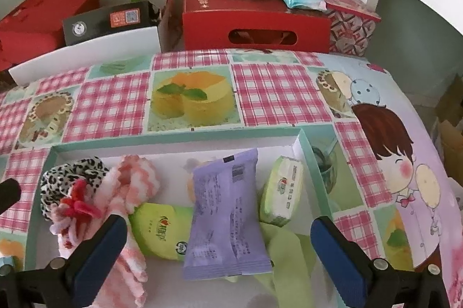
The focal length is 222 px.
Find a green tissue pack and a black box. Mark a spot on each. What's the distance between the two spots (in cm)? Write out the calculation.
Green tissue pack: pixel (283, 189), depth ≈ 14.7 cm
Black box: pixel (109, 21), depth ≈ 32.6 cm
Gap across the image ≈ 36.9 cm
Depth gap = 32.6 − 14.7 = 17.9 cm
Distance = √(gap across the image² + depth gap²) = √(36.9² + 17.9²) = 41.0 cm
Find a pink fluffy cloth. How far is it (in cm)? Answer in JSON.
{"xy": [127, 186], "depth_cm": 17.9}
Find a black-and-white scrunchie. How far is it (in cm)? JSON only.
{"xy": [69, 177], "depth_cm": 16.5}
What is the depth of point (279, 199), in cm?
14.3
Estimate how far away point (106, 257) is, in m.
0.079
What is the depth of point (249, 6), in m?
0.387
